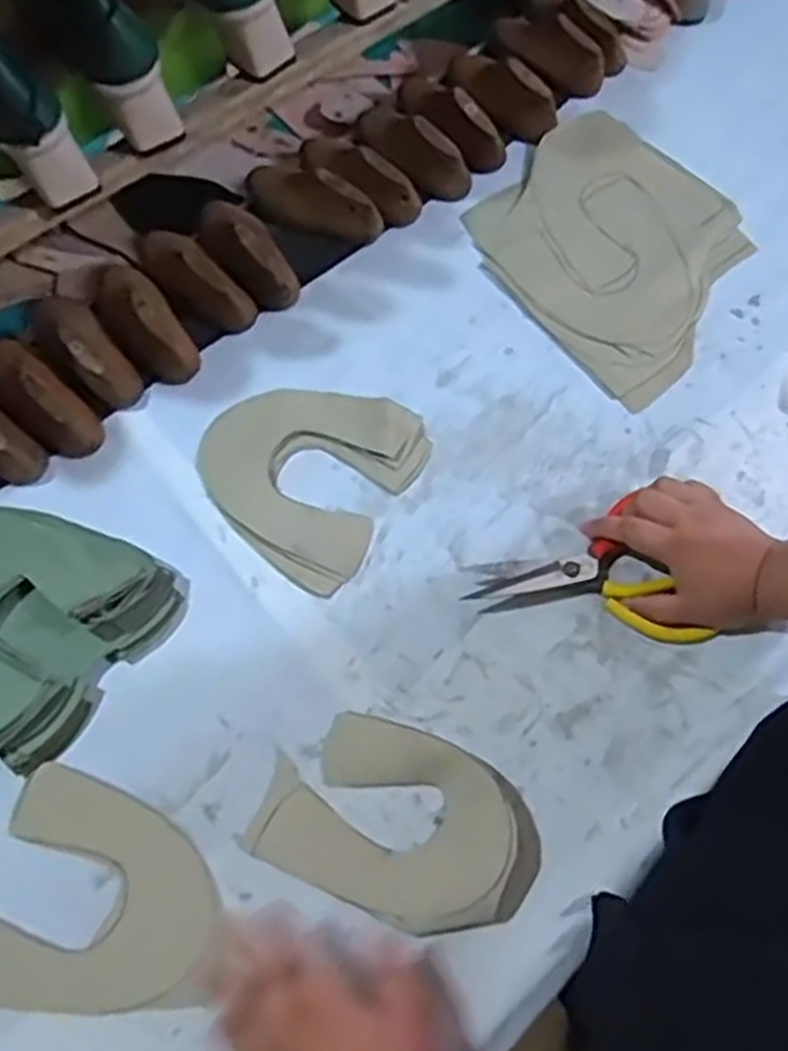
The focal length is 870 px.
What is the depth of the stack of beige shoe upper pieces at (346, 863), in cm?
60.2
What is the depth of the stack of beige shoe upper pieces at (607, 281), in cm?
80.0
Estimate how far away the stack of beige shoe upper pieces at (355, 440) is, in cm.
71.8
